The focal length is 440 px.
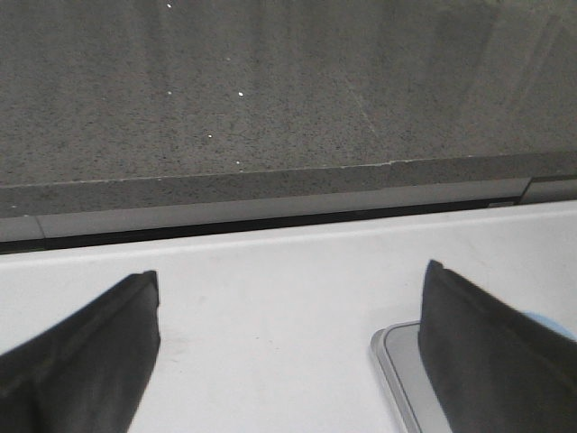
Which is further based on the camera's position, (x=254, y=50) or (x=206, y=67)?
(x=254, y=50)

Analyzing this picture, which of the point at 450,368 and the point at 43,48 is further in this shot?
the point at 43,48

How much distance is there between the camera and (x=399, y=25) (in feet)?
2.52

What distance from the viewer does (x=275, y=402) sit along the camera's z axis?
38.3 centimetres

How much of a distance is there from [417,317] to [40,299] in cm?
37.6

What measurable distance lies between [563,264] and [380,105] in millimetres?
290

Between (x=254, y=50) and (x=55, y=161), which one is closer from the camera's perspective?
(x=55, y=161)

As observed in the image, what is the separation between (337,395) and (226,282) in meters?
0.16

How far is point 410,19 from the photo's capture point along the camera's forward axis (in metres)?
0.79

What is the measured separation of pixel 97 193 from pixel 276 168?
177 mm

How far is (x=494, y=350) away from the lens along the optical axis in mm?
81

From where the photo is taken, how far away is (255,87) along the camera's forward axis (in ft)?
1.88

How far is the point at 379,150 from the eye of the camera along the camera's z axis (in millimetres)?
499

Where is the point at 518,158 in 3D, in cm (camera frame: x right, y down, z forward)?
(26.8, -4.4, 52.0)

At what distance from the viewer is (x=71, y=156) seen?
444mm

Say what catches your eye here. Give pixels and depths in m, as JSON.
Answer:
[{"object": "scale", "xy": [397, 370], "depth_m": 0.378}]

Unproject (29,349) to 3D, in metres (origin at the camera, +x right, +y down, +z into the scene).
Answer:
(-0.041, 0.024, 0.070)

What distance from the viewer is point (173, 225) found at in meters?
0.51
